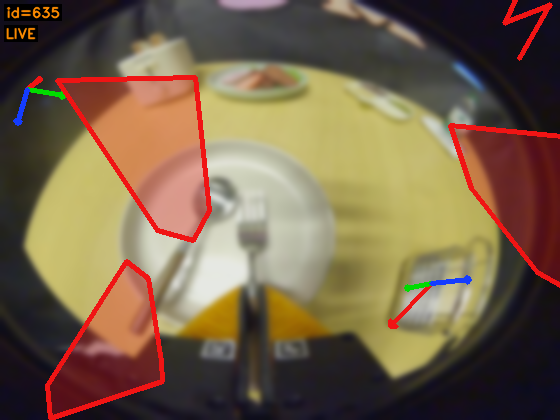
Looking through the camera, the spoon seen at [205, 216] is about 169 mm away.
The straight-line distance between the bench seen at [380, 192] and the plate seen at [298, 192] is 110 mm.
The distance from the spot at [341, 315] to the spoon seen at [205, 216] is 173 mm.
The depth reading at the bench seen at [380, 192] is 215 mm.
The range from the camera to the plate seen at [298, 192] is 190 mm.
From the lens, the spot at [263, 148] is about 189 mm away.
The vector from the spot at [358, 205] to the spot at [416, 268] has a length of 105 mm.
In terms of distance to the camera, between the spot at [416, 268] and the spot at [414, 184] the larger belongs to the spot at [414, 184].
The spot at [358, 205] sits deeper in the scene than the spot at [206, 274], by 49 mm.
